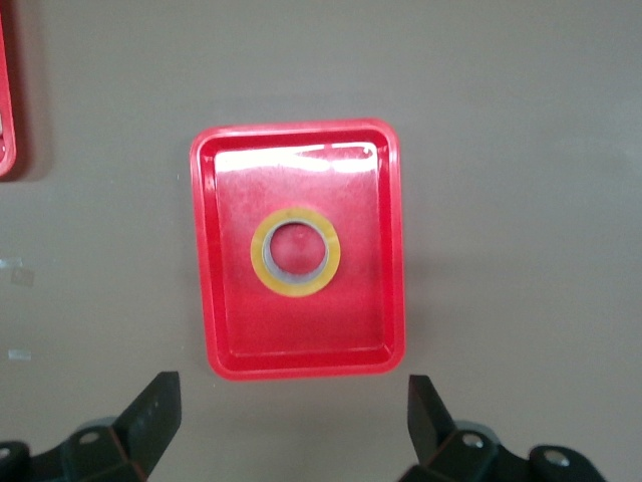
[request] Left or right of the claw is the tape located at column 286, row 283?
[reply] Left.
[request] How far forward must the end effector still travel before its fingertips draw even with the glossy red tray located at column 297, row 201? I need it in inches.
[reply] 15 in.
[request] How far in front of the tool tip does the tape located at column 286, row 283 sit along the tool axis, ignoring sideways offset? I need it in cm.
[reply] 32 cm.
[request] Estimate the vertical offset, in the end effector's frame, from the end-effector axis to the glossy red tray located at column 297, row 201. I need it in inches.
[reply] 3 in up.
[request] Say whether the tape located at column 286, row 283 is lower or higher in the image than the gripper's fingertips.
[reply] Higher.
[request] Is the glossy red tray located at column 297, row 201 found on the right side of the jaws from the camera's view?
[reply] Nope.
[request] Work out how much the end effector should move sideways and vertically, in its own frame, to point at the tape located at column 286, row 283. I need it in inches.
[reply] 1 in left, 1 in down.
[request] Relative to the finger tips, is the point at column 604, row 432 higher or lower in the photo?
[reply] Lower.
